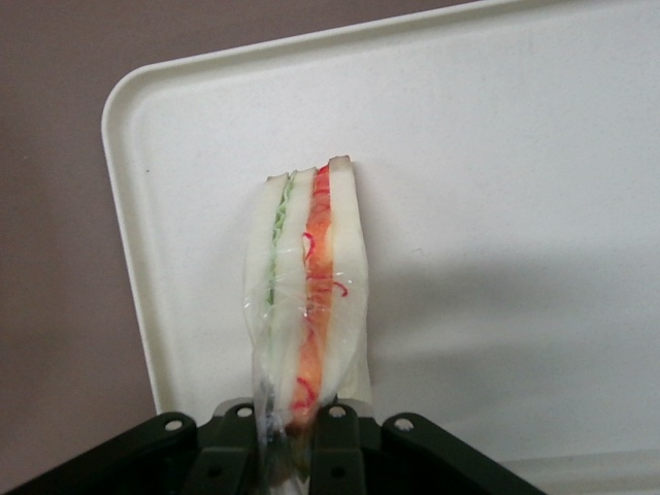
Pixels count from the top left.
[request] How far from the camera would you say the sandwich seen at (306,299) is? (Unit: inches)
[reply] 5.8 inches.
[request] how much behind the spot at (286,416) is the spot at (177,246)
(Unit: inches)
[reply] 4.2 inches.
[request] Of the spot at (325,178) and the spot at (367,439), which one is farther from the camera?
[reply] The spot at (325,178).
[request] Compute the norm of the vector from the sandwich seen at (306,299) to the spot at (57,190). (Unit: inches)
[reply] 7.4 inches.
[request] What's the range from the camera to the spot at (169,402)? (Unit: inches)
[reply] 9.4 inches.
